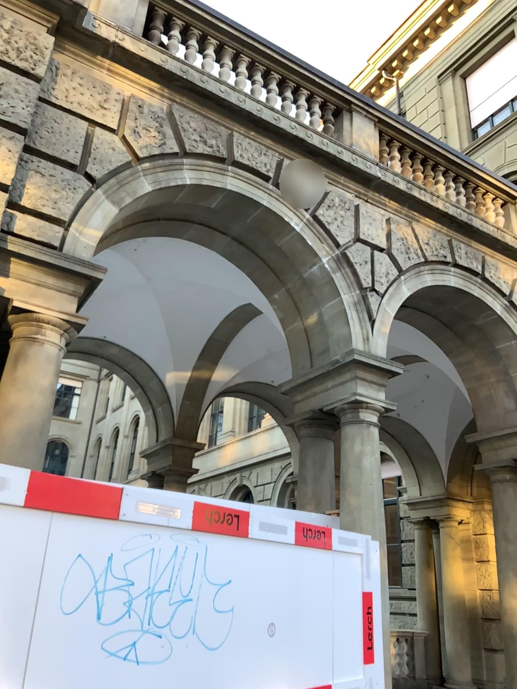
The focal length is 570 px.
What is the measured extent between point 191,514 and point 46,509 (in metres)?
0.88

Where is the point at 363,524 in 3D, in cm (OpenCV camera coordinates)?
(92, 162, 495)

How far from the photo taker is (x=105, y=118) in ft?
15.6

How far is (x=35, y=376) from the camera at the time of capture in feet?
12.7

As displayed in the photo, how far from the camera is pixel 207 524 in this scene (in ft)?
10.5

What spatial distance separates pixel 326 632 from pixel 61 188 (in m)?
3.70

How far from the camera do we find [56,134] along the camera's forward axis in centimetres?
438

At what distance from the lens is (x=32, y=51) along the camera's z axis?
14.2ft

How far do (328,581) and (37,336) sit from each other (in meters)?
2.67

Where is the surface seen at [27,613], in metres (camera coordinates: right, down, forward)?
(-0.92, 1.10, 2.29)

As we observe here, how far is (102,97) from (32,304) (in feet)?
6.61

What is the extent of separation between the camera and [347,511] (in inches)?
196

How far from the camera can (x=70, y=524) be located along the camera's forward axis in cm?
249

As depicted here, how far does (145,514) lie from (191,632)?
0.69 meters

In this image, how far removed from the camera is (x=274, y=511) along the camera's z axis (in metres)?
3.80

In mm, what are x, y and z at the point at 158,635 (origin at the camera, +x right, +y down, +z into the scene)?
(-476, 1439, 2766)

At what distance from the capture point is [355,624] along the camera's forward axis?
169 inches
